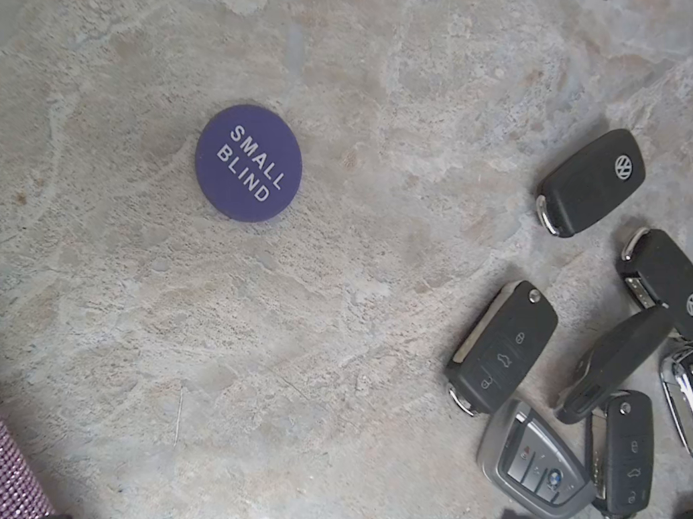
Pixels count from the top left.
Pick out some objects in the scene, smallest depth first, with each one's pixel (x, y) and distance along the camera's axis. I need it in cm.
1. purple round button: [248, 161]; 19.4 cm
2. black car key: [502, 346]; 21.7 cm
3. black car key: [604, 367]; 22.6 cm
4. silver car key fob: [597, 179]; 23.2 cm

